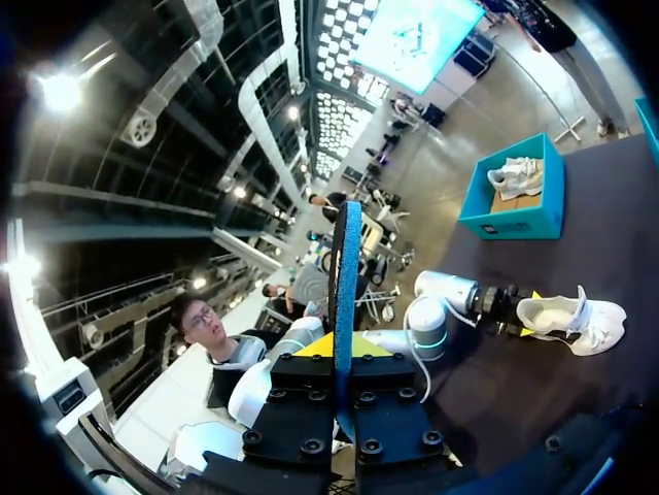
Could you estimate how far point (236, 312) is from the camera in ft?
15.597

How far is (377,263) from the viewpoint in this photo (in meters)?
3.720

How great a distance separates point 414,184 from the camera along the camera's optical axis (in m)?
4.462

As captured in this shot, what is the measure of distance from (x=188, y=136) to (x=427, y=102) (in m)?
6.328

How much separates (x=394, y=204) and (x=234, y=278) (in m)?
6.007

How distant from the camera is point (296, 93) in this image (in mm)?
5532

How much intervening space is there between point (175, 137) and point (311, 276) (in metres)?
4.345

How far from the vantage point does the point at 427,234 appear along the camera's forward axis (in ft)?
9.594

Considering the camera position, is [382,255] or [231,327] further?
[231,327]

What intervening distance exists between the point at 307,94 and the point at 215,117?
369.6cm

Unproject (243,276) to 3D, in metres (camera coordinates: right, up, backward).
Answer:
(-3.630, -0.841, -7.229)

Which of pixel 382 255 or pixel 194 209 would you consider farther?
pixel 194 209

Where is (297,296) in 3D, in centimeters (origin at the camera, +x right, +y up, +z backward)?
(-72.7, -66.4, -326.6)

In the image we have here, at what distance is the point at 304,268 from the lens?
3.306 meters

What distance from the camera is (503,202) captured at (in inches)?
26.17

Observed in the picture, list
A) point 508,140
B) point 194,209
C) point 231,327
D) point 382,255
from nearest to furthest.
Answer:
point 508,140 < point 382,255 < point 231,327 < point 194,209

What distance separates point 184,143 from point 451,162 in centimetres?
564.1

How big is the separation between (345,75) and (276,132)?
9.899 ft

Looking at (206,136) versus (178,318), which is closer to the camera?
(178,318)

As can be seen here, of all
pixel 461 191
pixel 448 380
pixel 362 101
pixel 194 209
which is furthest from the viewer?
pixel 362 101

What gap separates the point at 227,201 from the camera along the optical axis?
20.335 ft

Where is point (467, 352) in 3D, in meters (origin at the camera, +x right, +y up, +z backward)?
(0.379, -0.301, -0.536)

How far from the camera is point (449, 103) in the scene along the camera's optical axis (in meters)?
4.335
